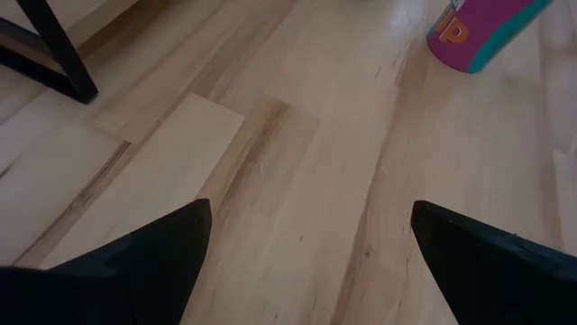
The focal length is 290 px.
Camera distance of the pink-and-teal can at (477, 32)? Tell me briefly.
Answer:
The pink-and-teal can at (477, 32) has a depth from the camera of 9.3 inches.
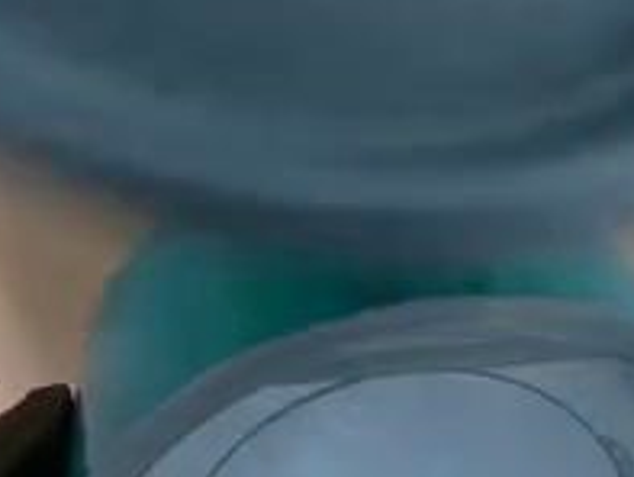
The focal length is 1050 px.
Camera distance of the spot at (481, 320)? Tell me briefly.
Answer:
The spot at (481, 320) has a depth from the camera of 3.1 inches.
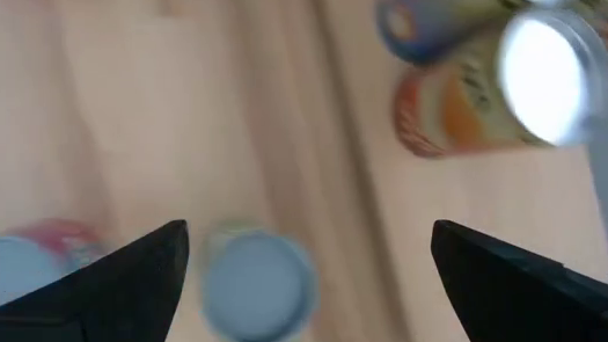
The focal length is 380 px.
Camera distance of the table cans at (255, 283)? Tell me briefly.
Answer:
The table cans at (255, 283) has a depth from the camera of 7.8 inches.
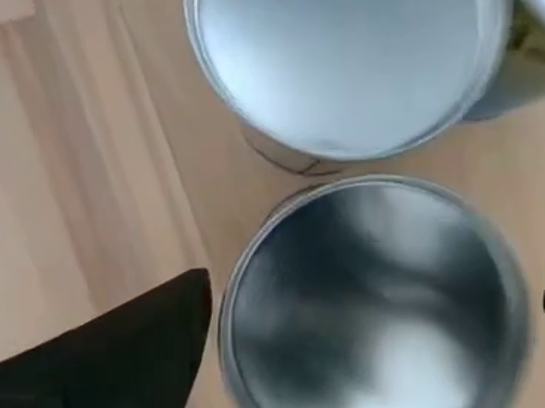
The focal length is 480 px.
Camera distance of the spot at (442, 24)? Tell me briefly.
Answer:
The spot at (442, 24) has a depth from the camera of 3.8 inches.
